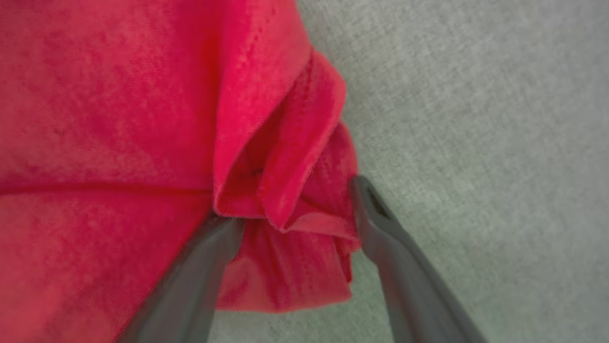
Prompt: If I'm looking through this camera, how far away is point column 426, row 20? Give it in m.
Response: About 0.086 m.

Prompt: point column 543, row 273 or point column 131, row 68 nearer to camera
Response: Point column 131, row 68.

Prompt: I want the one farther from the camera, point column 561, row 310 or point column 173, row 98.
Response: Point column 561, row 310.

Prompt: Distance from camera to point column 233, row 245: does it exceed 0.2 m? (Y/N)
Response: N.

